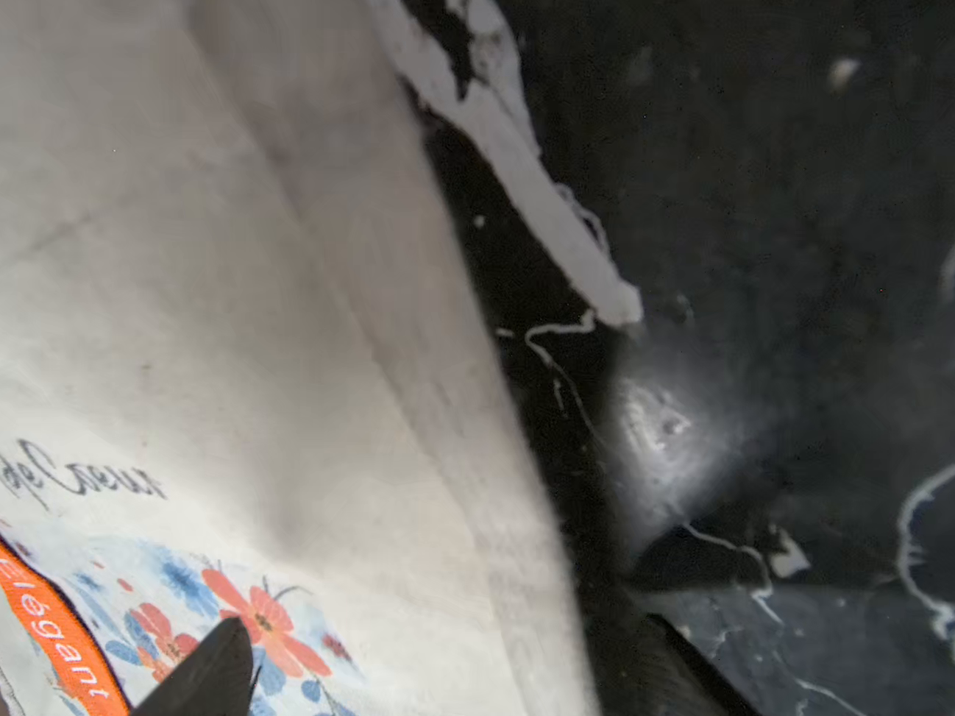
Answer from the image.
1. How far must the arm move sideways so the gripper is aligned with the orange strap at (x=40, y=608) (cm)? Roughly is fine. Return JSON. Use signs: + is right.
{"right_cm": -18}
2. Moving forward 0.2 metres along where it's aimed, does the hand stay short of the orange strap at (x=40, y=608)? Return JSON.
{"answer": false}
